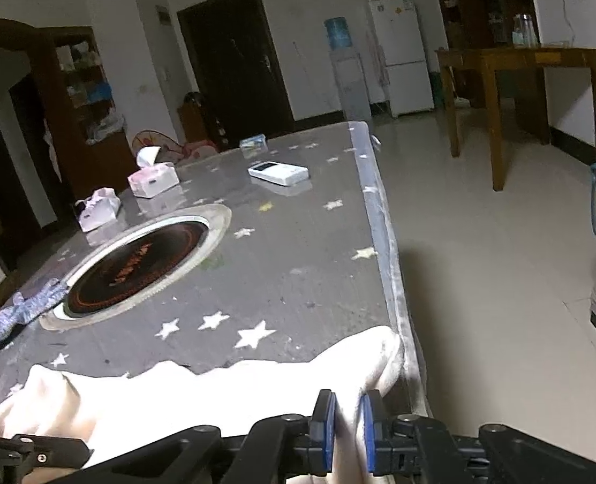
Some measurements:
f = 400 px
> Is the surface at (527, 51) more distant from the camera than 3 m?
No
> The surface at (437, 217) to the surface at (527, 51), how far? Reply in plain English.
As the crow flies, the surface at (437, 217) to the surface at (527, 51) is 1.03 m.
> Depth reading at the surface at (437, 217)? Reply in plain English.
The depth of the surface at (437, 217) is 1.89 m.
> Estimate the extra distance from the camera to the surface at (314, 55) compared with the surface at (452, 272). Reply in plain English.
From the viewpoint, the surface at (314, 55) is farther than the surface at (452, 272) by approximately 3.05 m.
